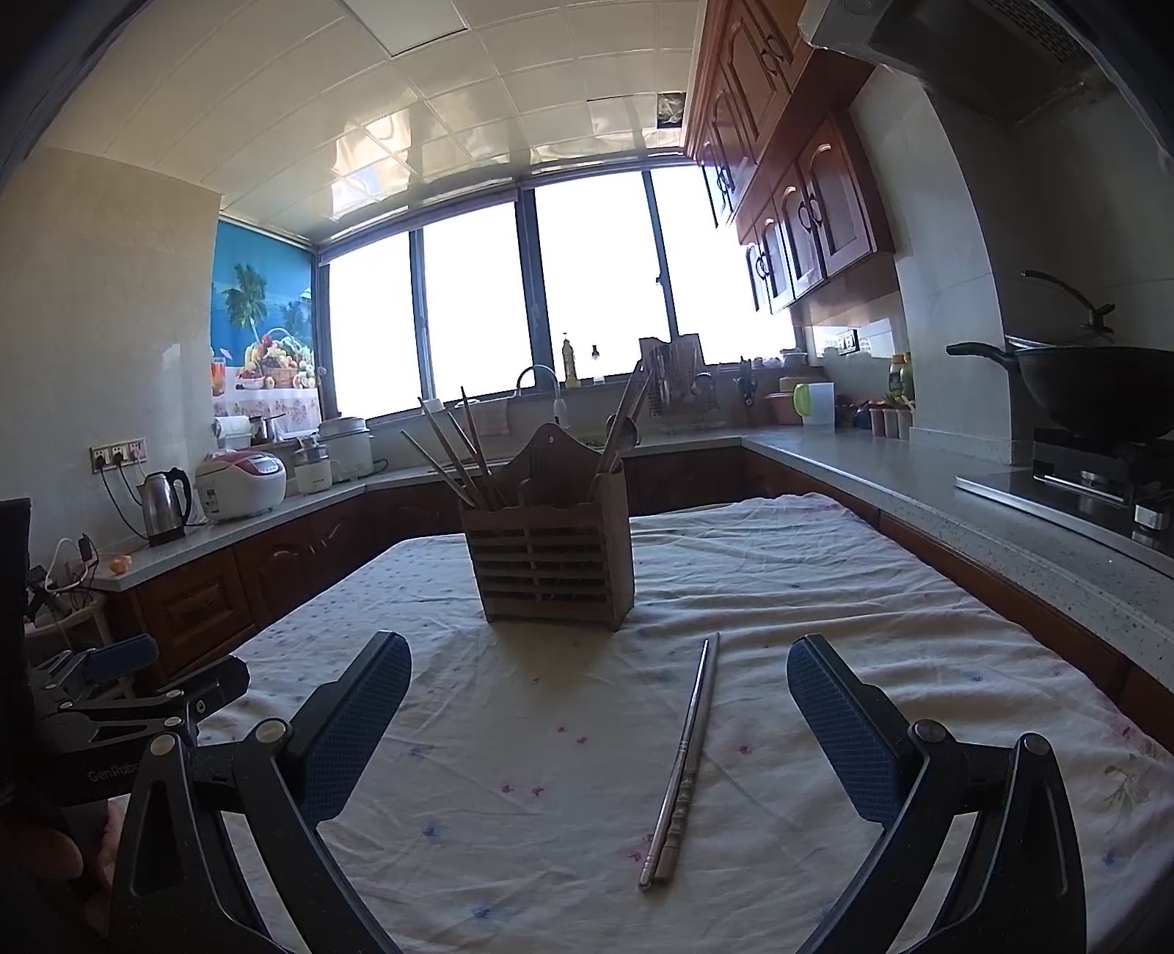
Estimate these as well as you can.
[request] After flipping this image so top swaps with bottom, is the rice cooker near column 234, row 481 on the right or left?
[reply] left
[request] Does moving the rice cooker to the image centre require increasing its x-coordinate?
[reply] yes
